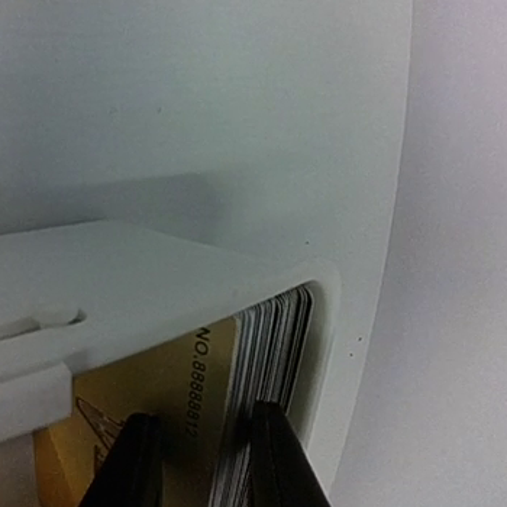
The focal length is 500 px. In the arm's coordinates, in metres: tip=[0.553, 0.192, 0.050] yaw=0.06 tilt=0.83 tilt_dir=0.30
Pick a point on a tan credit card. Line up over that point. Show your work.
Tan credit card: pixel (174, 381)
Spot straight below the gripper: (192, 434)
Offset right in the image ≈ -0.003 m
Offset up in the image ≈ 0.015 m
Image right, in the arm's axes = (cos(yaw), sin(yaw)) = (cos(0.06), sin(0.06)) = (0.998, 0.060)
Image up, in the arm's axes = (-sin(yaw), cos(yaw)) = (-0.060, 0.998)
Move = offset right × image right + offset up × image up = -0.003 × (0.998, 0.060) + 0.015 × (-0.060, 0.998) = (-0.004, 0.015) m
Goal = tip + move = (0.553, 0.192) + (-0.004, 0.015) = (0.549, 0.207) m
Length of the move = √((-0.004)² + 0.015²) = 0.016 m
Lined up to begin with (within 0.02 m)? 0.016 < 0.02, so yes
